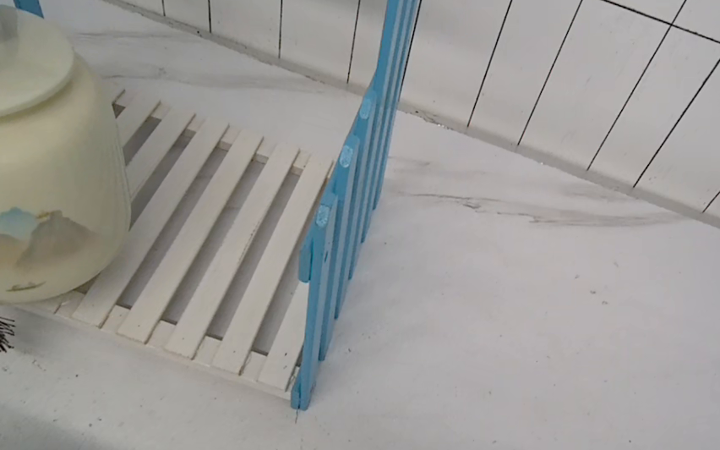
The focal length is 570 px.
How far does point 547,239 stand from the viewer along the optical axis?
20.18 inches

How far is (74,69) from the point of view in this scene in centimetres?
33.0

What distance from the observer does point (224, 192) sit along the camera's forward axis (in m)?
0.466

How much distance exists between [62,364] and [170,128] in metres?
0.215

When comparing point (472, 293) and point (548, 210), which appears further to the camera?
point (548, 210)

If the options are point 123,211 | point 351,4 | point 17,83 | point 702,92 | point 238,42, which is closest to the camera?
point 17,83

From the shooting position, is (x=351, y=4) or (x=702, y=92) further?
(x=351, y=4)

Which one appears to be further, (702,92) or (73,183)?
(702,92)

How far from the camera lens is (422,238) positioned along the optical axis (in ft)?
1.607

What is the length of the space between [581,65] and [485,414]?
1.064 feet

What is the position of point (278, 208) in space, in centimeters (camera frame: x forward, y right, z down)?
(47.8, -6.6, -0.9)

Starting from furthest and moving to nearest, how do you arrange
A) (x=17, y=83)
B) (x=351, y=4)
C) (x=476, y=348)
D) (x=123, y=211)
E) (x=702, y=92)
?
(x=351, y=4)
(x=702, y=92)
(x=476, y=348)
(x=123, y=211)
(x=17, y=83)

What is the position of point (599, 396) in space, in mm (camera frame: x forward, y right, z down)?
(407, 183, 122)

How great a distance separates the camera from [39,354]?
0.368 metres

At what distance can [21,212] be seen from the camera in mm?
307

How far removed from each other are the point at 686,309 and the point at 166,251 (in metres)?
0.438

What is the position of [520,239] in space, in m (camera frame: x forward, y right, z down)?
(0.506, 0.144, 0.015)

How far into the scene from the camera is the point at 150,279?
41.6cm

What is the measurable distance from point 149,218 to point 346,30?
0.283 meters

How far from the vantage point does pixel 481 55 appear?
1.879 ft

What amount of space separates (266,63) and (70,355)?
0.345 m

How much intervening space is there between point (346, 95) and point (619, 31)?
0.255 meters

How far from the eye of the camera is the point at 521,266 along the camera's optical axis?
485 millimetres
